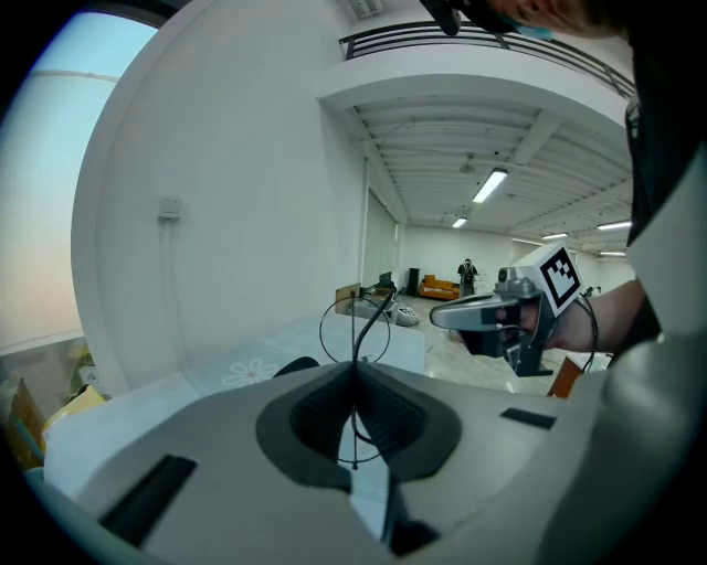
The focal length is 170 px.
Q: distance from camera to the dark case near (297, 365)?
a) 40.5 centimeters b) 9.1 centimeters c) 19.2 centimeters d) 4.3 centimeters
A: a
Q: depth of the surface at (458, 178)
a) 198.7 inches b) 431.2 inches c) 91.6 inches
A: c
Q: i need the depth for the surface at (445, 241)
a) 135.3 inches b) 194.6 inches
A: b
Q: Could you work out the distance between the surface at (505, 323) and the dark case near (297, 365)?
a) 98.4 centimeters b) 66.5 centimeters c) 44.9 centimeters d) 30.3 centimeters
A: c
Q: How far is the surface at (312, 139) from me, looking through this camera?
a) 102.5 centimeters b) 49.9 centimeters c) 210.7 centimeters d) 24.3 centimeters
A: a
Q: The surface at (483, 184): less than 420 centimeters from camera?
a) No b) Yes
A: b
